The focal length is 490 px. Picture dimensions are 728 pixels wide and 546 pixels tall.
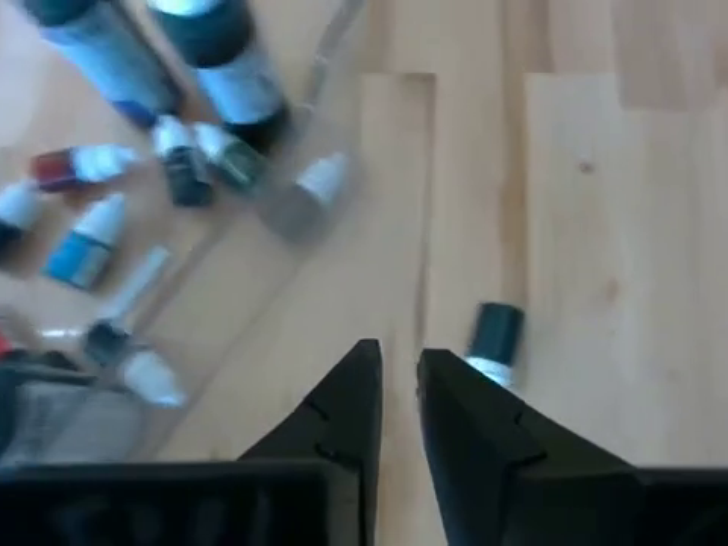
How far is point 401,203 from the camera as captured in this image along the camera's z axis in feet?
0.76

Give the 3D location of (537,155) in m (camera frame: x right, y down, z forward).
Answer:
(0.081, -0.055, 0.231)

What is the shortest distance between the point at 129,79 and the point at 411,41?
141 mm

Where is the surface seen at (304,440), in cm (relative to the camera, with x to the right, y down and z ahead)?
(-0.8, 2.1, 6.2)

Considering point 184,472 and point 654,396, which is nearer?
point 184,472

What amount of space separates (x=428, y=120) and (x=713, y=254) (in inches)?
5.48

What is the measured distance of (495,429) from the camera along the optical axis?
0.223 feet

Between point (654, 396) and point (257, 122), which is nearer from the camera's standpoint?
point (654, 396)

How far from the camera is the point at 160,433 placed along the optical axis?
210 mm

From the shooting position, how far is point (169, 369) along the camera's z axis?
216 mm

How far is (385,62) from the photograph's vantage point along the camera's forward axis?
0.26 metres

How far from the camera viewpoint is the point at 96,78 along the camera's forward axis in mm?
201

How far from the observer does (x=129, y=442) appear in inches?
8.05

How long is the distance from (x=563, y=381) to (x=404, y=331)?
0.223 ft

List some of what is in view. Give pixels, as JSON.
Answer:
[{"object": "white cap", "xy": [493, 367]}]

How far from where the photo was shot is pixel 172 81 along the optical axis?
22.8 cm

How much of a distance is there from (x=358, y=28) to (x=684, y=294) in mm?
206

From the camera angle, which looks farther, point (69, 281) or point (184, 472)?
point (69, 281)
